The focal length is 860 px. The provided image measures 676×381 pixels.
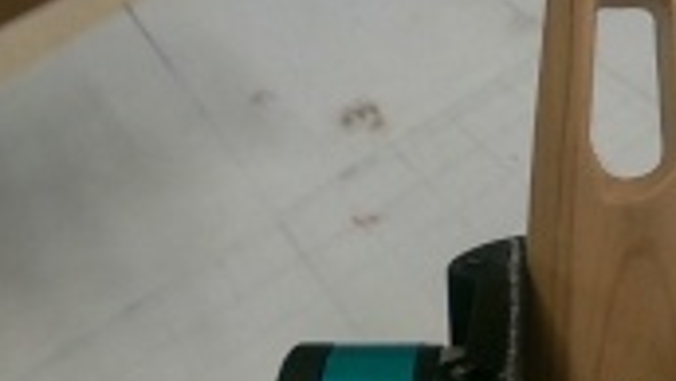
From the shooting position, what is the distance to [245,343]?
270 mm

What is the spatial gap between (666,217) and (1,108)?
0.40 m

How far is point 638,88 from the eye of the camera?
286 millimetres

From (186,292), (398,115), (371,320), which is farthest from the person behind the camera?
(398,115)

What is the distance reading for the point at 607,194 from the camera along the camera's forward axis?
78 millimetres

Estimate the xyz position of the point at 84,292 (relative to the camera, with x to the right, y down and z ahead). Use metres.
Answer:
(-0.084, 0.036, 0.317)

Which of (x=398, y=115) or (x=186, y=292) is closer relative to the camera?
(x=186, y=292)

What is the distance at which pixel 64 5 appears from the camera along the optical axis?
53.5 centimetres

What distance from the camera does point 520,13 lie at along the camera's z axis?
0.34 m

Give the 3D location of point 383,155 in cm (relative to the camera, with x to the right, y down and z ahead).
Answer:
(1.7, -1.2, 31.0)

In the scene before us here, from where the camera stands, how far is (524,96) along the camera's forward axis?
30.5cm

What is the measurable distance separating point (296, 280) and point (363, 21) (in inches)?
5.59

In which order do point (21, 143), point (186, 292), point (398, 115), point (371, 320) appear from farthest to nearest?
point (21, 143) > point (398, 115) > point (186, 292) > point (371, 320)

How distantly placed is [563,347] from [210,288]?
0.737 ft

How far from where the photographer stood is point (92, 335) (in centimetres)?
30.0

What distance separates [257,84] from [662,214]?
0.30 metres

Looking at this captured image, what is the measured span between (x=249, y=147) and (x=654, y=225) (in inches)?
10.79

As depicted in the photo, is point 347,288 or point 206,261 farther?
point 206,261

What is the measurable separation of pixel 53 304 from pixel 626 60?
217mm

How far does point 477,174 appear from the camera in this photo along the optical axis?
11.23 inches

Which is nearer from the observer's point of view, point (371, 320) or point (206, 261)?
point (371, 320)

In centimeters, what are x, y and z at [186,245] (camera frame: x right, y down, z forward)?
(-5.0, 2.0, 31.5)

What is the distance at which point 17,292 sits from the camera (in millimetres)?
331
